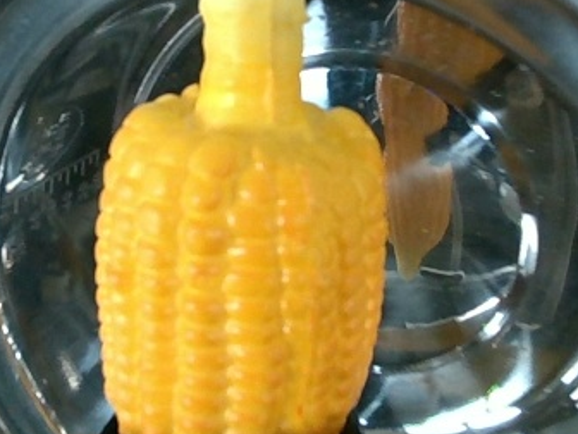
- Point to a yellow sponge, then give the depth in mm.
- No yellow sponge in view, so I can't say.
- Locate the pot and estimate the distance from the camera (mm).
- (489, 238), 260 mm
- Depth reading at the point at (238, 248)? [mm]
- ~105 mm
